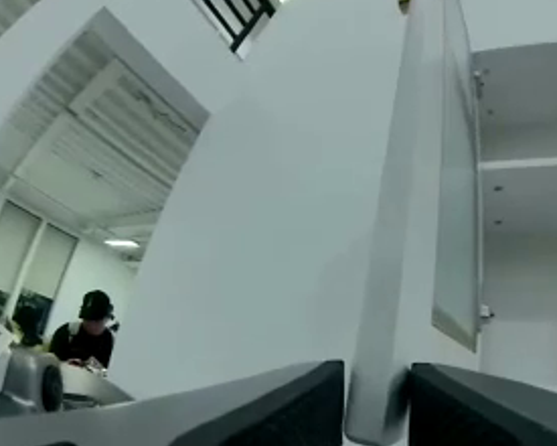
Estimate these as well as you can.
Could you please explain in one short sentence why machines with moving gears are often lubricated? Lubrication reduces friction and wear between the moving parts.
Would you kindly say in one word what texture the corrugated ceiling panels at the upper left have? Ridged
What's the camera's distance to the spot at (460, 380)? Close to 7.0 cm.
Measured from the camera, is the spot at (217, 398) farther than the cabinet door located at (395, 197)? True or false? False
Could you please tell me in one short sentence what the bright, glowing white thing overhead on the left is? It is a ceiling light.
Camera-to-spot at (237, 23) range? Approximately 209.8 cm.
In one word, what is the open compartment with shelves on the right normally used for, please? Storage
